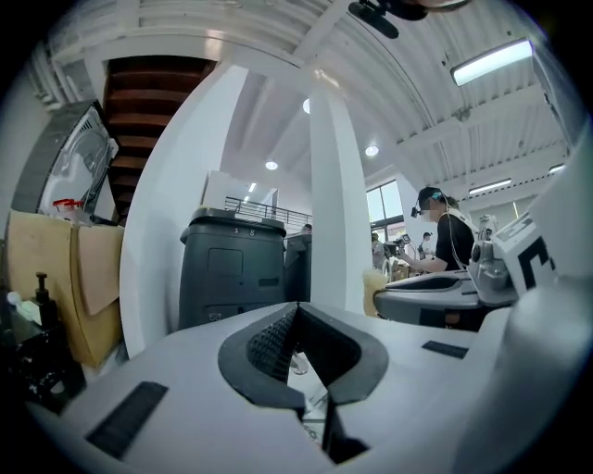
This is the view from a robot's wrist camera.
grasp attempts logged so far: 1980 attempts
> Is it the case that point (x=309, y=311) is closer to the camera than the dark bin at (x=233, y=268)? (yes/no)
Yes.
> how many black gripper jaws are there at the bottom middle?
there are two black jaws.
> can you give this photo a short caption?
a fisheye view of a white workshop, with a person in a dark cap working over on the right.
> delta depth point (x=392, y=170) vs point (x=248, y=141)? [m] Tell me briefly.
0.74 metres more distance.
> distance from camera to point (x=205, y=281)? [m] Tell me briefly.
Depth: 0.55 metres.
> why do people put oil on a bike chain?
it cuts down friction and helps keep the chain from rusting.
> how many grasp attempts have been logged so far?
1980 attempts
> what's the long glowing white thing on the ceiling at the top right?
a strip light
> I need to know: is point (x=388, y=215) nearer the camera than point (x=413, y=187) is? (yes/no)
No.
